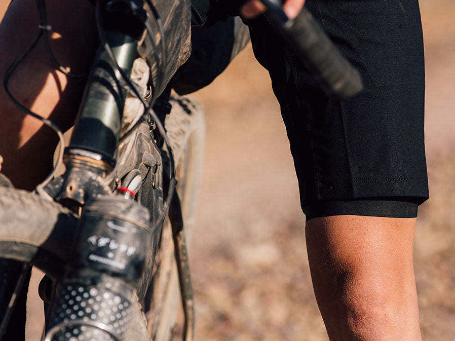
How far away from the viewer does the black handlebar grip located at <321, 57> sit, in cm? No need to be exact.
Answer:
About 107cm.
